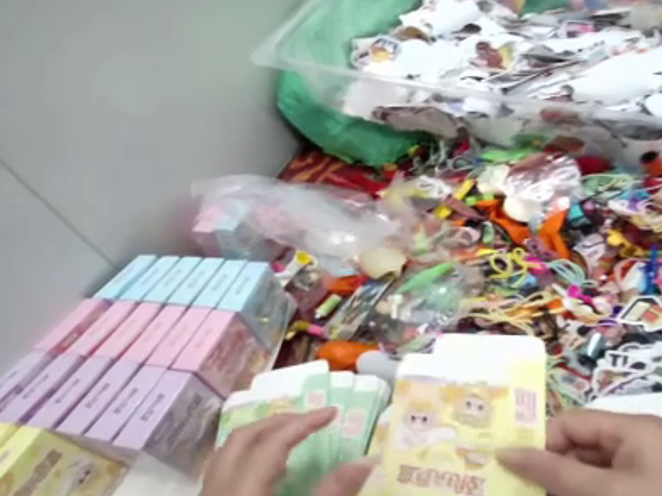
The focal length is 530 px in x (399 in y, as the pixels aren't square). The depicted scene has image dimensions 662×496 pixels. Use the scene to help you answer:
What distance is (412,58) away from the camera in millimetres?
584

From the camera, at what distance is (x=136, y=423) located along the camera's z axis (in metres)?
0.373

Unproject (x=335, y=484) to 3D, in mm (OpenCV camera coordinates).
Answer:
(4, 148, 265)

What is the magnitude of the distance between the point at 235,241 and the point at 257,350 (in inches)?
5.65

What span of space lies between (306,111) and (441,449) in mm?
562

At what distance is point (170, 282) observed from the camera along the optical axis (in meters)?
0.483

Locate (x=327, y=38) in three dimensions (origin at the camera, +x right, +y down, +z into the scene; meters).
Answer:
(-0.004, -0.321, 0.594)

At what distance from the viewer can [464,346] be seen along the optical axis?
30.3 cm

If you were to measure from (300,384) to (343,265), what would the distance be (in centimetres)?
16.3

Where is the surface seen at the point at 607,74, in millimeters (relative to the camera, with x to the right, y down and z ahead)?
(265, -221, 464)

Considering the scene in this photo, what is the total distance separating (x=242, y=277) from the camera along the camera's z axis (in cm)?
47.0

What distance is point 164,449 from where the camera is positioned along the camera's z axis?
0.378 metres

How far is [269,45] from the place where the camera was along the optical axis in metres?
0.527

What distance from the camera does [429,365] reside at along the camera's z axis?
30.9 cm

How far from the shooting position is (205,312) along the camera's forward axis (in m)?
0.447
